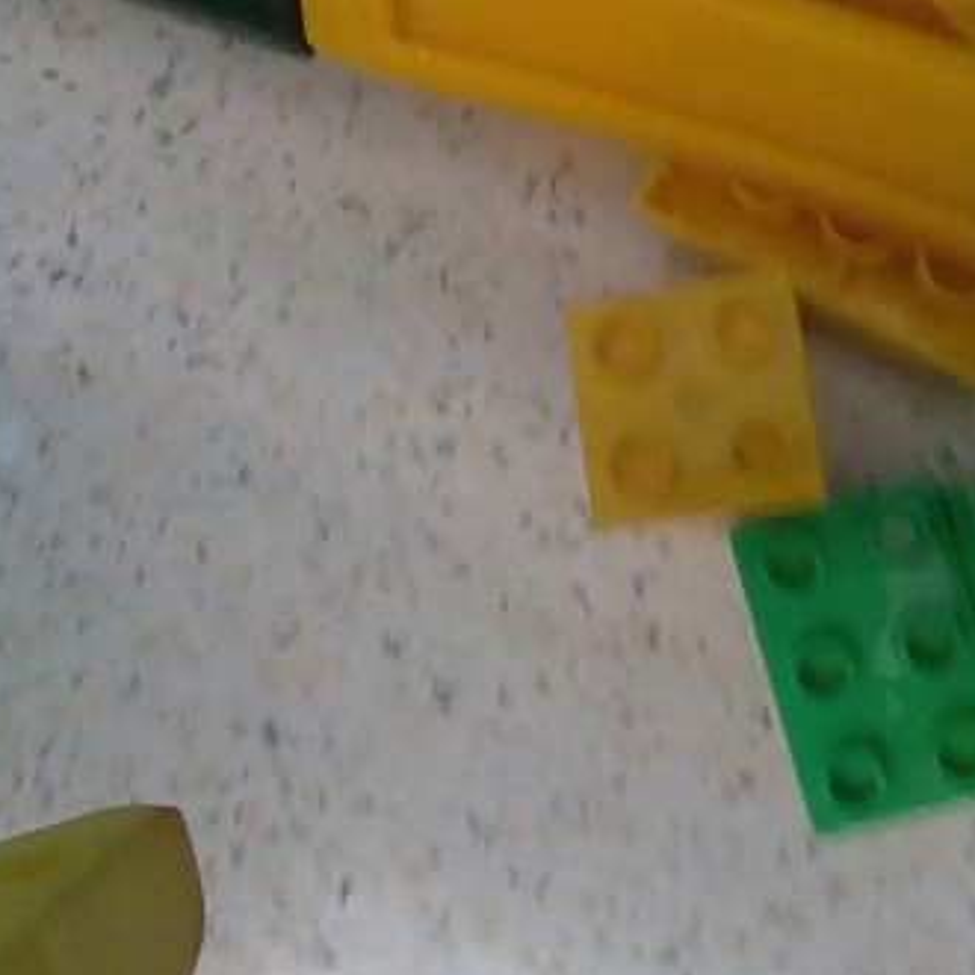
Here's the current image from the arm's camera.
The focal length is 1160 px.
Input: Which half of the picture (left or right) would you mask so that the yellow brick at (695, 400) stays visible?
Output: left
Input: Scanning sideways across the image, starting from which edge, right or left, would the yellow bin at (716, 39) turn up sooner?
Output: right
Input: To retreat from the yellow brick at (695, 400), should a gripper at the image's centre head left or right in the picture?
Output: left
